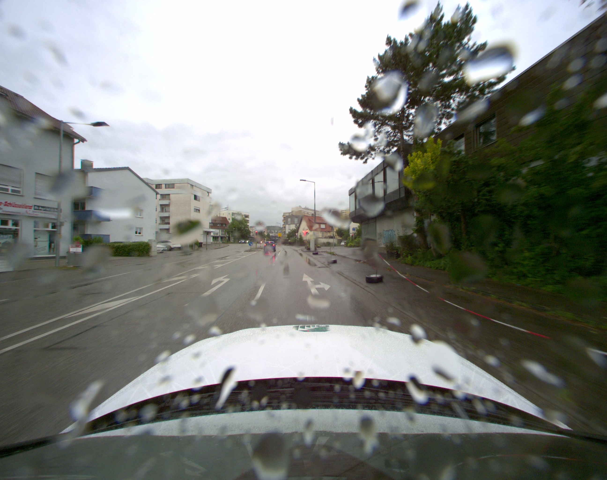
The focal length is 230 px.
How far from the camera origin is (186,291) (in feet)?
22.3

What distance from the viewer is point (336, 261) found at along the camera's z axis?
14812mm

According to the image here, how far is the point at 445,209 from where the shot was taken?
8.07 m

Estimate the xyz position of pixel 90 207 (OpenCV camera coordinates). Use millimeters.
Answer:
(-25101, -3592, 26265)

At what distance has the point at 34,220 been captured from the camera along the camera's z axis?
15360 mm

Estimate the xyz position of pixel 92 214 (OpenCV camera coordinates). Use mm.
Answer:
(-24011, -2690, 25344)

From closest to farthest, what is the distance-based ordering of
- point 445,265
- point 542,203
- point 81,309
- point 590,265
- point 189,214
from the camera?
point 81,309 → point 542,203 → point 590,265 → point 445,265 → point 189,214

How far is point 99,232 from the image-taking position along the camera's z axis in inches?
1069

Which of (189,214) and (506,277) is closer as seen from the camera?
(506,277)

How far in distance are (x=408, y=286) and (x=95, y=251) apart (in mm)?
27724

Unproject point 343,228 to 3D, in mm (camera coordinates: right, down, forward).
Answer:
(11833, -3356, 74587)

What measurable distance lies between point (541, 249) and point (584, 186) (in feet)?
6.54

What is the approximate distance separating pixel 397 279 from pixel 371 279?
37.5 inches

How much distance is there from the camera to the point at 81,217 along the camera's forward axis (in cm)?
2534

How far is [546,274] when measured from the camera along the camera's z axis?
6141 millimetres

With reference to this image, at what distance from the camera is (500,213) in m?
7.80

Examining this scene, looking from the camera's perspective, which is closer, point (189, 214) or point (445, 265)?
point (445, 265)

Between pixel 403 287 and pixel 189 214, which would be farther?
pixel 189 214

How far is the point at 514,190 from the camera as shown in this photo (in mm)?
7481

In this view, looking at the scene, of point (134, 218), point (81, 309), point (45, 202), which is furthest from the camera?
point (134, 218)

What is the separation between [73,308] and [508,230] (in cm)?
1256

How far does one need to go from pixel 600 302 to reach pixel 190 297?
9188 mm

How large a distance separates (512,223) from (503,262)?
2.09m
